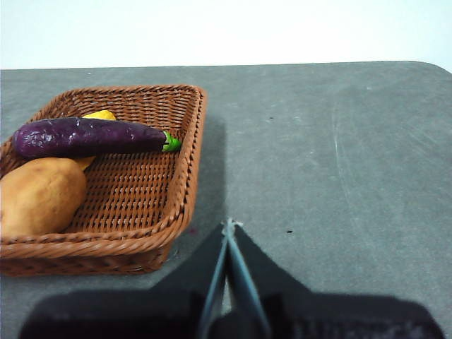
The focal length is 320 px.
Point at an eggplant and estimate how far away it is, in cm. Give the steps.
Location: (61, 137)
Edge pixels: (12, 139), (168, 133)
Span in pixels = sqrt((168 - 12)**2 + (139 - 133)**2) = 156 px
Physical span ~ 14.9 cm
Depth = focal length * physical span / span in pixels = 320 * 14.9 / 156 = 30.6 cm
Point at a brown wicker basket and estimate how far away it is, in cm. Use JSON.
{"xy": [138, 205], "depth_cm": 30.9}
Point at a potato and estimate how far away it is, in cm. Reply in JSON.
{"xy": [44, 191], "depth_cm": 24.7}
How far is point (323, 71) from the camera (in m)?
0.662
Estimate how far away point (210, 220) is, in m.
0.303
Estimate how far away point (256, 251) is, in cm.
10.2
